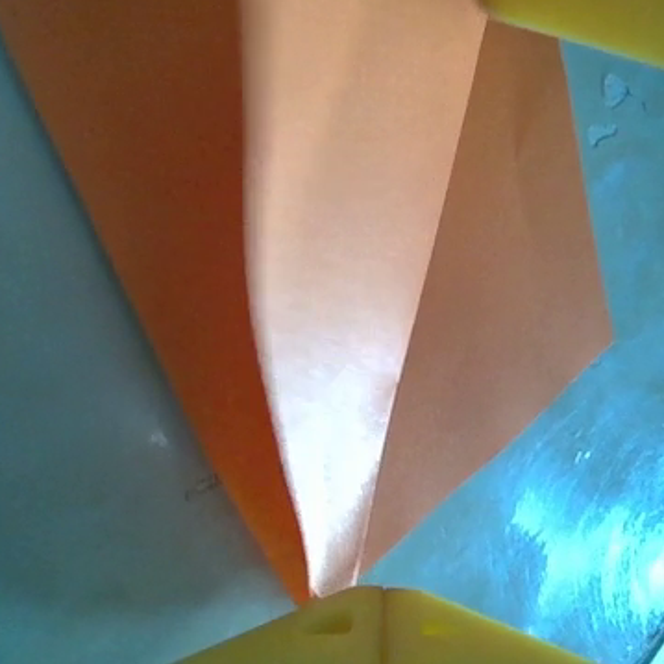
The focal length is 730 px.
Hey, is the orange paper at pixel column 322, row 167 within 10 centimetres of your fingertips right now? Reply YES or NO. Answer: YES
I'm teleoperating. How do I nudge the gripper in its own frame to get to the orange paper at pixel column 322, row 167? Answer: left: 0.9 centimetres / up: 5.1 centimetres / forward: 3.4 centimetres
